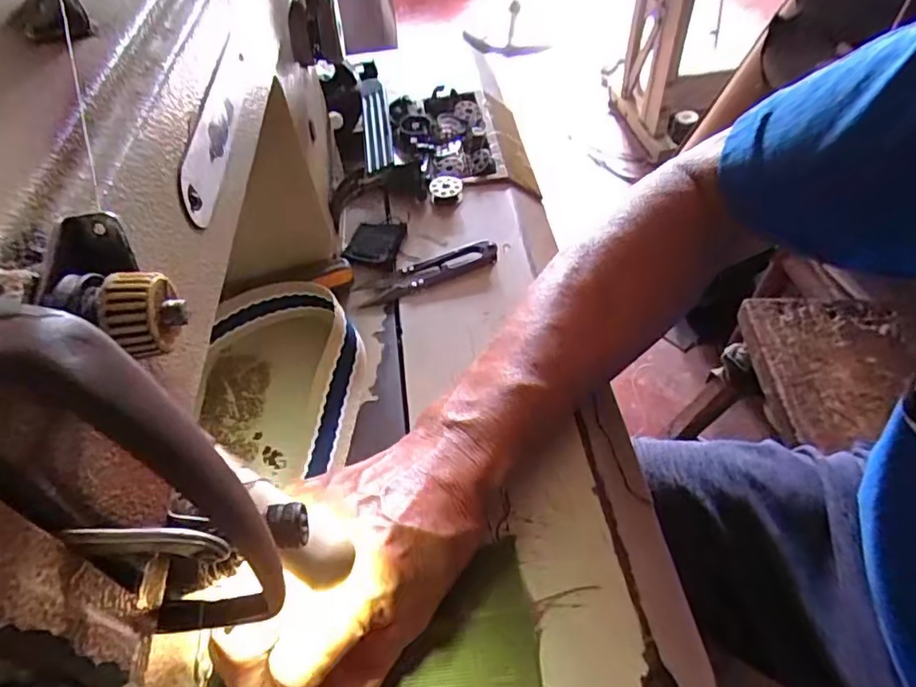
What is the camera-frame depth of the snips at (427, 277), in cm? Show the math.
Opposite edges: (359, 304), (497, 252)
Real size parallel to the image plane ~ 10.1 cm
Size in the image = sqrt((497 - 359)**2 + (304 - 252)**2) = 147 px
Focal length ~ 580 px
Depth = focal length * real size / size in the image = 580 * 10.1 / 147 = 39.9 cm
